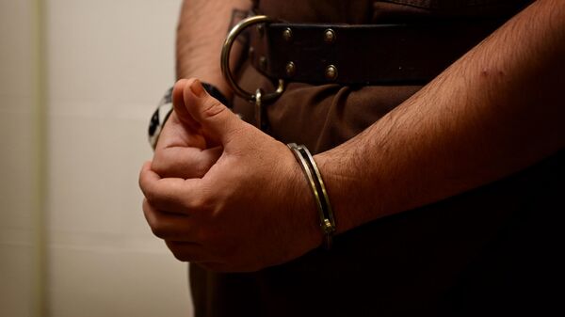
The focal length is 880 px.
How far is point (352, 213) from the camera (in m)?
0.686
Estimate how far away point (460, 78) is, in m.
0.657
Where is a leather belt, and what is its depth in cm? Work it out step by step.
Position in the image: (363, 50)
Edges: (250, 55), (502, 22)
Apparent size = sqrt((502 - 250)**2 + (55 - 22)**2) = 254 px
Real size ~ 21.0 cm
Distance = focal length * real size / apparent size = 880 * 21.0 / 254 = 72.8 cm
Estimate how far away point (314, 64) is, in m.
0.748
